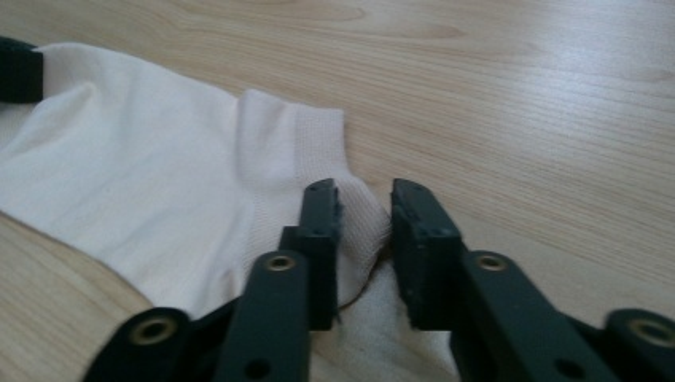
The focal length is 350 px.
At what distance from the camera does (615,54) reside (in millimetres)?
146

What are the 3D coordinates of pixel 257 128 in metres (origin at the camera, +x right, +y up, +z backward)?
(-0.028, 0.022, -0.124)

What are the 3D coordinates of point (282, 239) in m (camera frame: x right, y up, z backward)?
(-0.012, -0.011, -0.078)

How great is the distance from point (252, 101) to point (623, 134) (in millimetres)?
138

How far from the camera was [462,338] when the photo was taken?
0.225 ft

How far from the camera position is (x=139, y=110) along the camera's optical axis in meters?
0.141

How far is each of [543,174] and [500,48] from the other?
0.069 m

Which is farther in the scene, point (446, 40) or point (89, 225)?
point (446, 40)

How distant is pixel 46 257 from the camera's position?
121 millimetres

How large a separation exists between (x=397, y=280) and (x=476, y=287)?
3.7 cm

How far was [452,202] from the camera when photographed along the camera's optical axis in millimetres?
117

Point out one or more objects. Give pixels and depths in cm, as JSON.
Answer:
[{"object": "sock", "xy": [144, 183], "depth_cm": 13.2}]

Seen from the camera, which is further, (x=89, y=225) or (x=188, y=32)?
(x=188, y=32)

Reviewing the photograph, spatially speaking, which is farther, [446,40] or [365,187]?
[446,40]

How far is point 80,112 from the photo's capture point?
154mm

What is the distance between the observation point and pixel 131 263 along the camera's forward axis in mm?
116

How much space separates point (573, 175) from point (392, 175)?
0.062 metres

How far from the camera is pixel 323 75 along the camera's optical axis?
0.157m
